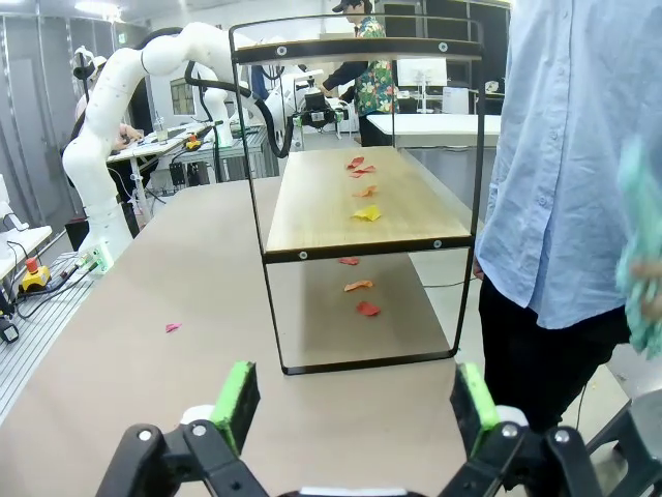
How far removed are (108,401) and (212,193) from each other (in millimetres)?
757

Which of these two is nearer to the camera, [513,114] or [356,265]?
[513,114]

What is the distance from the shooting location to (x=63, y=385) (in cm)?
39.8

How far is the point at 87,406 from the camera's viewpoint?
0.370 m

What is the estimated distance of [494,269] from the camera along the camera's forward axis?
0.570 meters

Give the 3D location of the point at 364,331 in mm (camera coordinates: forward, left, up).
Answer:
(477, -45, -97)

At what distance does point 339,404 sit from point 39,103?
3.810 m

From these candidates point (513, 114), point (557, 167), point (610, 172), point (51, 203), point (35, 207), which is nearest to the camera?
point (610, 172)

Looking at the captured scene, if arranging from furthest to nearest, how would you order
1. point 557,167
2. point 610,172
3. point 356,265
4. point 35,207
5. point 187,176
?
1. point 35,207
2. point 187,176
3. point 356,265
4. point 557,167
5. point 610,172

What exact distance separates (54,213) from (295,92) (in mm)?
3243

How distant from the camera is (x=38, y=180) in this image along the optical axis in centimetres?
264.8

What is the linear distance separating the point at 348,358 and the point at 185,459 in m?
0.359

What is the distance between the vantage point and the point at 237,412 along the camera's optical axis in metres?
0.112

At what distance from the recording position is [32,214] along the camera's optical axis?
2597mm

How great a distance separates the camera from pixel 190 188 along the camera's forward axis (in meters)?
1.100

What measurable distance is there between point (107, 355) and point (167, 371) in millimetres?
115

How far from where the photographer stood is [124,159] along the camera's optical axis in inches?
96.93

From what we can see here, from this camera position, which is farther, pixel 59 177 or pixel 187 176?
pixel 59 177

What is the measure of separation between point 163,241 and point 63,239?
10.644 ft

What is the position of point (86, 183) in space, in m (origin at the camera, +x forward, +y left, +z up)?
(0.818, 0.637, 0.191)

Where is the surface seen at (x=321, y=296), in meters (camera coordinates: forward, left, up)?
(0.555, 0.013, -0.059)

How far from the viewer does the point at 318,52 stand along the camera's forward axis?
0.849 ft

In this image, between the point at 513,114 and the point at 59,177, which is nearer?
the point at 513,114
